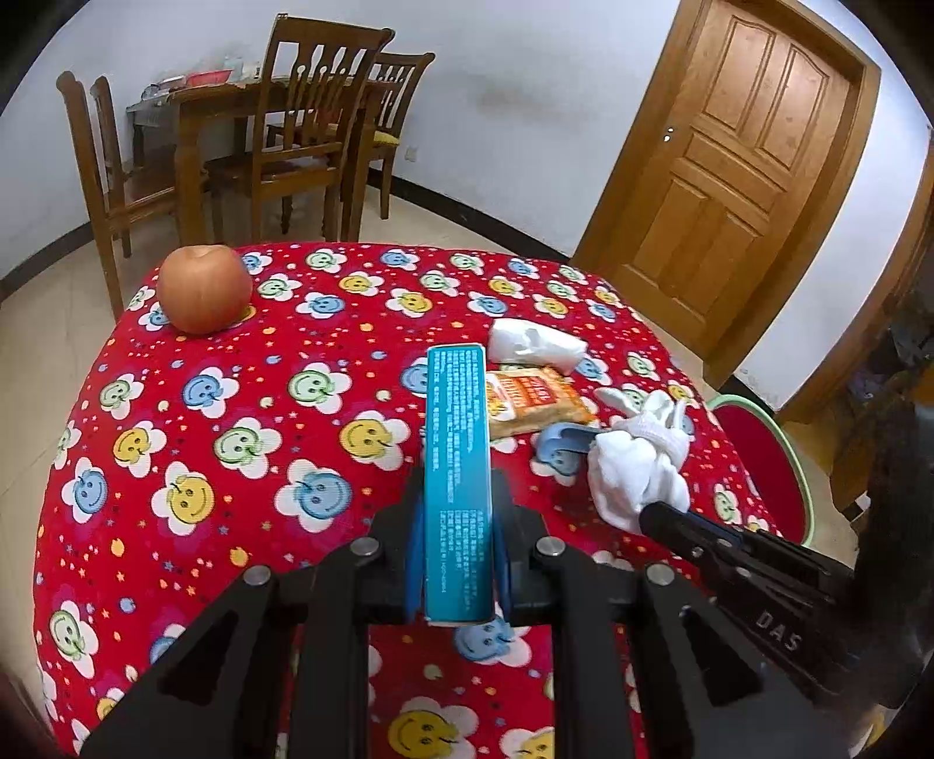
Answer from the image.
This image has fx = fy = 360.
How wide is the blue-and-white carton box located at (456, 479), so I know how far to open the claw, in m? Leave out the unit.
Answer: 0.018
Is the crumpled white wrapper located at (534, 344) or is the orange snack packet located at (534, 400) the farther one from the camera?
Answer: crumpled white wrapper
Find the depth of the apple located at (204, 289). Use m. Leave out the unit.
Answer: 0.189
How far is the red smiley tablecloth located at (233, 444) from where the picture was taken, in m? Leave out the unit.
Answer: 0.165
